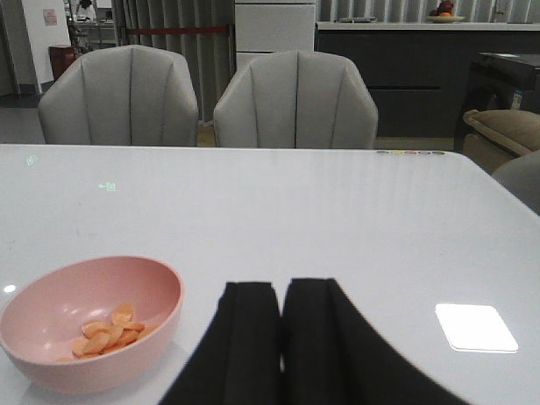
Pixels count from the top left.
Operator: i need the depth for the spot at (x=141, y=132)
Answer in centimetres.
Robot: 140.0
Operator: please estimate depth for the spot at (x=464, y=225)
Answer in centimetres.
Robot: 59.5
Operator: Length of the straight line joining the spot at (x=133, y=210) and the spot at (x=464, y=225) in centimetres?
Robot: 46.8
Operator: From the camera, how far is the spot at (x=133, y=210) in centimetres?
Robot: 63.6
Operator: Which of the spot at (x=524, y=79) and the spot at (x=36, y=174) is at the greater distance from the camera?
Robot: spot at (x=524, y=79)
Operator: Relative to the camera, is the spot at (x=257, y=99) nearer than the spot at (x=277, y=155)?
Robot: No
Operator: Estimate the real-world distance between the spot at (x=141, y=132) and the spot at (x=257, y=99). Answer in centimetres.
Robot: 39.8
